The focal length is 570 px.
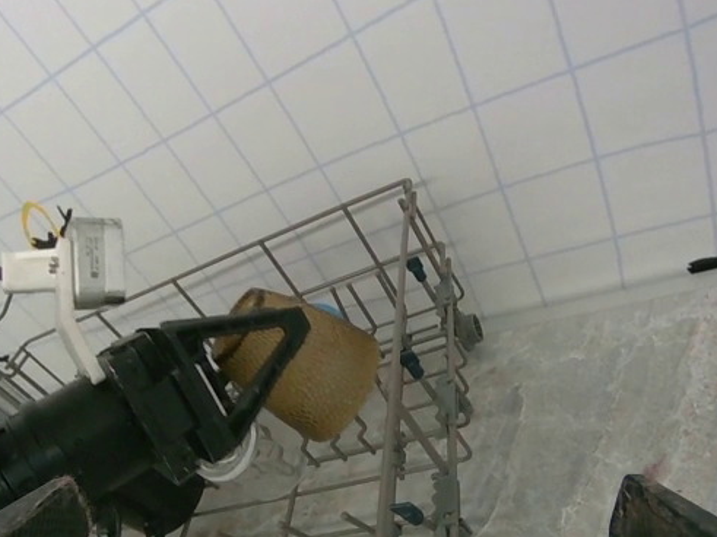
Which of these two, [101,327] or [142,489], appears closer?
[142,489]

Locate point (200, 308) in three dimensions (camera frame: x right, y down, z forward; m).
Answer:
(-0.185, 0.047, 0.663)

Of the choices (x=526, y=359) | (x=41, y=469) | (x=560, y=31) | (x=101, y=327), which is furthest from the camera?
(x=101, y=327)

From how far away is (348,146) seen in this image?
0.494 meters

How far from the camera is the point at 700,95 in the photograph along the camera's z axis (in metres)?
0.411

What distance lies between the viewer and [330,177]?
51.5cm

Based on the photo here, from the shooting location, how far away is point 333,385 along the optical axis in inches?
12.39

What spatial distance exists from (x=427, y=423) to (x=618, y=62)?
12.11 inches

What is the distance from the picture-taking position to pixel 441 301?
1.492 feet

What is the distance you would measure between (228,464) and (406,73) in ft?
1.039

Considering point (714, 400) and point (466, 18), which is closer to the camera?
point (714, 400)

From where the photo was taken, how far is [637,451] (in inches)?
14.73

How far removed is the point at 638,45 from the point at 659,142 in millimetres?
75

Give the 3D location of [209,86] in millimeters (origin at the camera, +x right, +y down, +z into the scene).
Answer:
(-126, -153, 485)

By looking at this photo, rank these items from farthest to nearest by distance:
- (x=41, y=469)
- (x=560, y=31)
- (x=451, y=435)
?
(x=560, y=31) > (x=451, y=435) > (x=41, y=469)

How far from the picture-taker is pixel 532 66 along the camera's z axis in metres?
0.423

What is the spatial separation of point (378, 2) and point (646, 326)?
1.039ft

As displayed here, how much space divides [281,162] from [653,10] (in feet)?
0.988

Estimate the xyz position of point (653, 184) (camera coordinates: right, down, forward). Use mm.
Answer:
(230, -65, 458)

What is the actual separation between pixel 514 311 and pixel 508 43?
9.95 inches

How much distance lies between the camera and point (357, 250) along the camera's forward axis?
1.837 feet

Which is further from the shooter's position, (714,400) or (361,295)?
(361,295)

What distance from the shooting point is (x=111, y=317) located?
0.704m
